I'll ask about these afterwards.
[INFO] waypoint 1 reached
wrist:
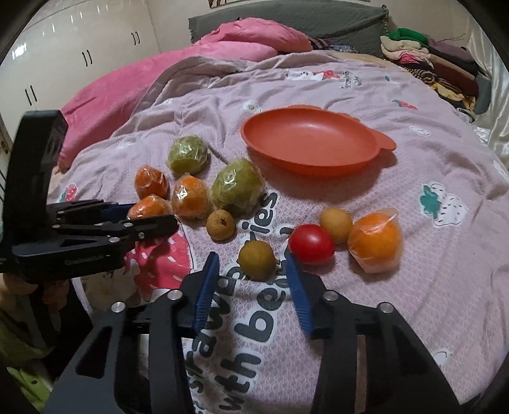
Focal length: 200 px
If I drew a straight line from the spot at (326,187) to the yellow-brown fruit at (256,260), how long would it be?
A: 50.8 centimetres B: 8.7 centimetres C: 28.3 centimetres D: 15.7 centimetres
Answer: B
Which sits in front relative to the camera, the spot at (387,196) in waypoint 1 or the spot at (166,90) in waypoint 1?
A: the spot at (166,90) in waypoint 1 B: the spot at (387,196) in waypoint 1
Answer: B
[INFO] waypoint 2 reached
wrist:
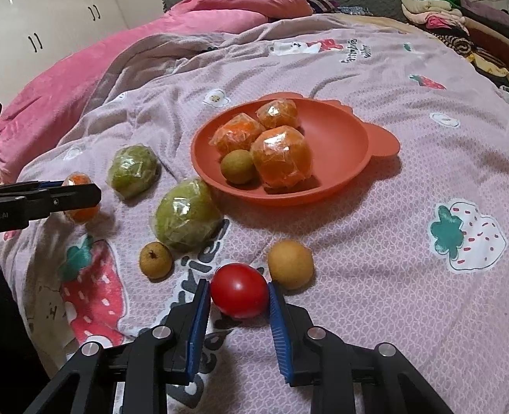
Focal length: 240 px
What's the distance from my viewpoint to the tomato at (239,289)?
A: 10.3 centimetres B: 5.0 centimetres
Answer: A
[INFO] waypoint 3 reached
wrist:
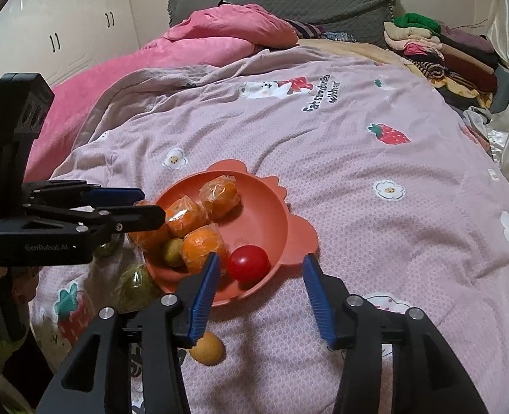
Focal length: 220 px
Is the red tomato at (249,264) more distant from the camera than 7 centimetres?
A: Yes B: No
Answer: A
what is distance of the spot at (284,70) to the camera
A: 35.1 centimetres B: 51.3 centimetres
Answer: B
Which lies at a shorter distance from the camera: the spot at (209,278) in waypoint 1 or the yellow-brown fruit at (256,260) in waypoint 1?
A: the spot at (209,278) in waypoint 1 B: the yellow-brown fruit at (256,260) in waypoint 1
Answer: A
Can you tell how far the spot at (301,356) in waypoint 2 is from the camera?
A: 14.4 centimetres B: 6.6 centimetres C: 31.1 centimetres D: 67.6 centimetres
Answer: B
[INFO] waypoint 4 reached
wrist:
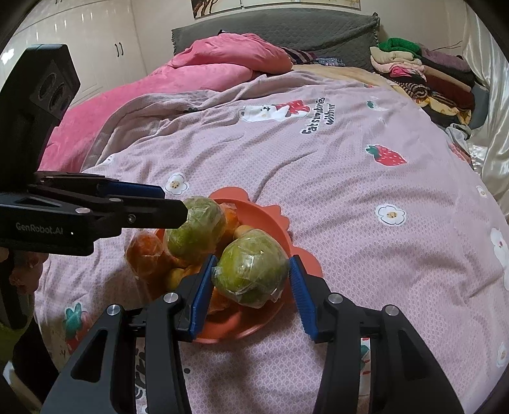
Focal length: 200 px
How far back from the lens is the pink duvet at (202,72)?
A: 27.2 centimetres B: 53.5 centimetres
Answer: B
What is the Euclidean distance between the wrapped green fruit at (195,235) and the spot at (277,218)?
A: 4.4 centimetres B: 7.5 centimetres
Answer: B
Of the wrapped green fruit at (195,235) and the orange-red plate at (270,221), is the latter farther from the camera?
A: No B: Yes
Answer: B
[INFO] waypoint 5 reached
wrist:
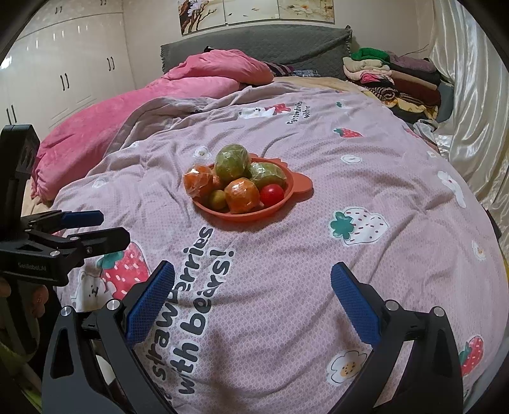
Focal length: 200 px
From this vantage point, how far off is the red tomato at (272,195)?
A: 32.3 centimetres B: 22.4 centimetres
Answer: B
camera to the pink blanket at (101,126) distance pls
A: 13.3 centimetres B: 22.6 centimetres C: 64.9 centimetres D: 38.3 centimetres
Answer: D
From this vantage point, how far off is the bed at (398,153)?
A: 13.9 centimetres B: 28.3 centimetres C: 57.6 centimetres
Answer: B
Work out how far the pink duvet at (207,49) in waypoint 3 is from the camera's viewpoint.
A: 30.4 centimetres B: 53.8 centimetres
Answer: B
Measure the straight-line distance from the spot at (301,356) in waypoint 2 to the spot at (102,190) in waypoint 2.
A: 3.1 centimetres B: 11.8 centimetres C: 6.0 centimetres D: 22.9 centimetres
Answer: D
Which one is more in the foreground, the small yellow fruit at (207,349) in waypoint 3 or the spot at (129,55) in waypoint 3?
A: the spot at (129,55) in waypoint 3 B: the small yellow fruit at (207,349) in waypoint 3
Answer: B
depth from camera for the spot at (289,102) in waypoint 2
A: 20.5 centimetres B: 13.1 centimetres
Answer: A
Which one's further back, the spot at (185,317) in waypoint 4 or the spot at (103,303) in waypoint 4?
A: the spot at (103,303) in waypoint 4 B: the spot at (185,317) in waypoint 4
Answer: A
